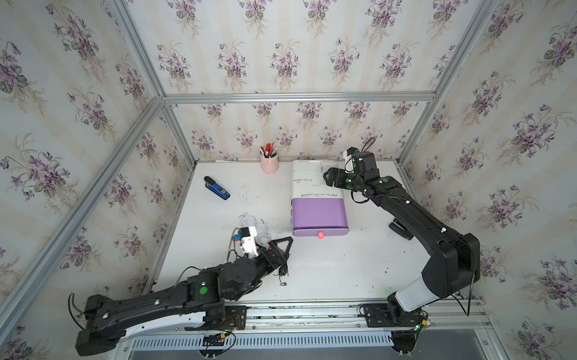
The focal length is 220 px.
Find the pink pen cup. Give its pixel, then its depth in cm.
(270, 164), 111.6 cm
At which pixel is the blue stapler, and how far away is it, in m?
(211, 184), 1.071 m
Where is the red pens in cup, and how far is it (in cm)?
(267, 151), 113.1 cm
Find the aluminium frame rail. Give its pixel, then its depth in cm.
(168, 99), 94.9 cm
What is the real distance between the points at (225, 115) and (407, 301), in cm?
101.7
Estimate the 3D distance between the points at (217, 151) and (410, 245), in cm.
105.1
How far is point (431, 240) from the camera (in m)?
0.465
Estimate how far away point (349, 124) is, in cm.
110.9
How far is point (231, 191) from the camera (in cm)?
110.3
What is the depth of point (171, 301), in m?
0.480
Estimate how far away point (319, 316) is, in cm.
76.2
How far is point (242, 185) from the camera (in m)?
1.114
